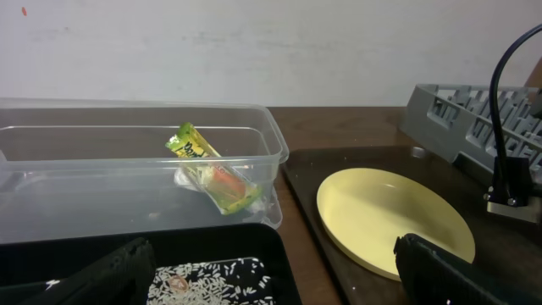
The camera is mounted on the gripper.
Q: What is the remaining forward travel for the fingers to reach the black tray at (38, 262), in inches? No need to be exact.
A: 4 in.
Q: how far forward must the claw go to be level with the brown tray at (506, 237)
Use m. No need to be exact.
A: 0.20 m.
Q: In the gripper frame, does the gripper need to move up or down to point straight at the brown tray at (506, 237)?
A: Down.
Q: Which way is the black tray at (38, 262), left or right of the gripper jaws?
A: Left.
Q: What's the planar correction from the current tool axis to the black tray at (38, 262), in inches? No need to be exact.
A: 8 in to the left and 4 in down.
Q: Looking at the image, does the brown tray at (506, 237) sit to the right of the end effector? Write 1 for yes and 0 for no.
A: 1
